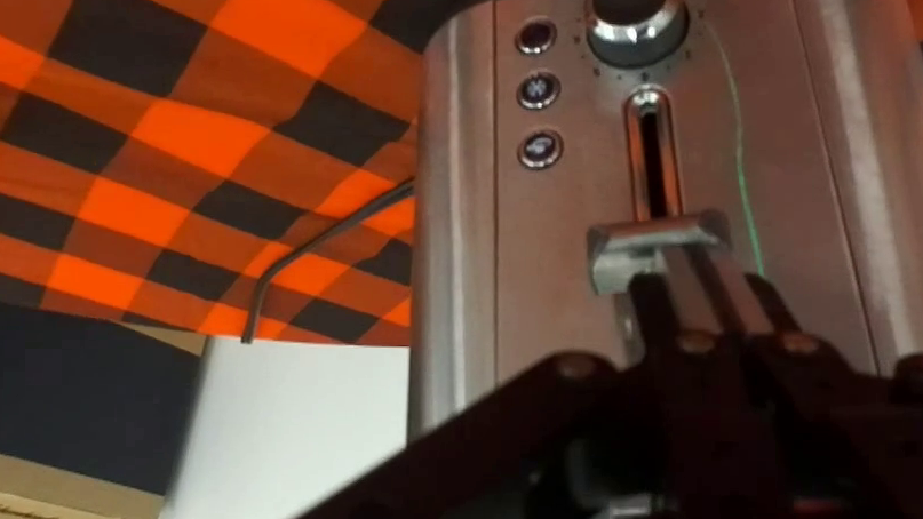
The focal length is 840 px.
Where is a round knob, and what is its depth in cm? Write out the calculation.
Pixel: (636, 15)
Edge pixels: (587, 22), (685, 8)
Span in pixels = √((685 - 587)² + (22 - 8)²) = 99 px
Actual span ≈ 2.5 cm
Distance = focal length · actual span / span in pixels = 840 · 2.5 / 99 = 21.2 cm
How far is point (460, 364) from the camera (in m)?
0.20
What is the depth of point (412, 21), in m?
0.28
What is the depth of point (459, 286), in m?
0.21
